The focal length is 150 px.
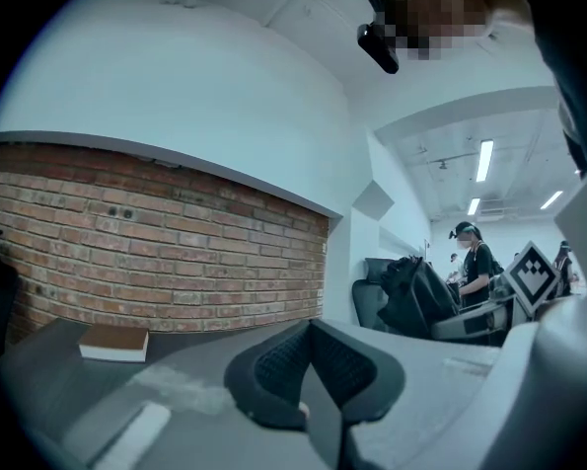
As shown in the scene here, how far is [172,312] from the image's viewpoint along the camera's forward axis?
1.488 ft

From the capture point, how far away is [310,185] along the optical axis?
76.5 cm

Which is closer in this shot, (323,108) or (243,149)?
(243,149)

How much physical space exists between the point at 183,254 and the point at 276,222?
1.499 ft

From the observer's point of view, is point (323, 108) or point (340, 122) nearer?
point (323, 108)

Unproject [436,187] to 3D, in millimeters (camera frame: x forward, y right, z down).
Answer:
(2500, 3266, -1154)

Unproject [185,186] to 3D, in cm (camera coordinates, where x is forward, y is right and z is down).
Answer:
(54.2, -45.1, -20.7)

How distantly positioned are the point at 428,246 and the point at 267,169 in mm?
3299

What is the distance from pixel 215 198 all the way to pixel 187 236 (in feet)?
0.65

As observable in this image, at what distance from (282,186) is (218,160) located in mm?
288

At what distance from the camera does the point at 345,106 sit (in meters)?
1.17

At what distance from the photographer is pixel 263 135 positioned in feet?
2.04

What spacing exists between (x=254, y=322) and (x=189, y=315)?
292 mm

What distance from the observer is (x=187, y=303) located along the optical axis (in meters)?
0.50

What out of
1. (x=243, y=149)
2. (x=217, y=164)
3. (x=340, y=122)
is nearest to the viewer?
(x=217, y=164)

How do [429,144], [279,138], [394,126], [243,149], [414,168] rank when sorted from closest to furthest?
[243,149] < [279,138] < [394,126] < [429,144] < [414,168]

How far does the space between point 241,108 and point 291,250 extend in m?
0.76

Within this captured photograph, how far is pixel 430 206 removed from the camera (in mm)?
3285

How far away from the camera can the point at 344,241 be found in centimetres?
87.8

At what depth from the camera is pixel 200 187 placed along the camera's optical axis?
57.8cm

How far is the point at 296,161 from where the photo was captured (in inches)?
28.50

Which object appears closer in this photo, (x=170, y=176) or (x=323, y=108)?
(x=170, y=176)

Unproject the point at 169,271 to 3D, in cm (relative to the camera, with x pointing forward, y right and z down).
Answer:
(47.6, -48.1, 13.3)
